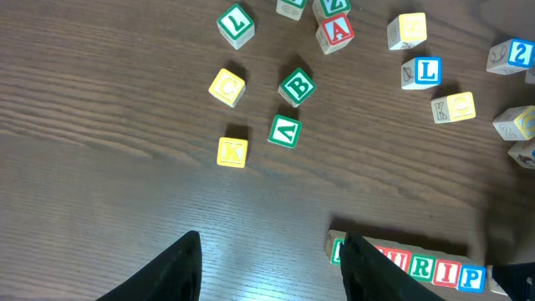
1. how much further does the gripper need to advance to be level with the yellow-topped cube at (227, 88)
22 centimetres
2. The block at (235, 22) sideways from the fingers: how far?
left by 4 centimetres
3. Along the gripper's pointing direction, how far is the fingertip plane from the wooden cube at (407, 28)?
26 centimetres
4. How far do I need to slide sideways to line up with the wooden cube at (407, 28)?
right by 15 centimetres
5. find the forward offset of the block at (235, 22) from the fingertips along the tool axis
25 centimetres
6. how far to strafe and how far to raise or lower to aim at the yellow-topped cube at (227, 88)
left by 4 centimetres, up by 0 centimetres
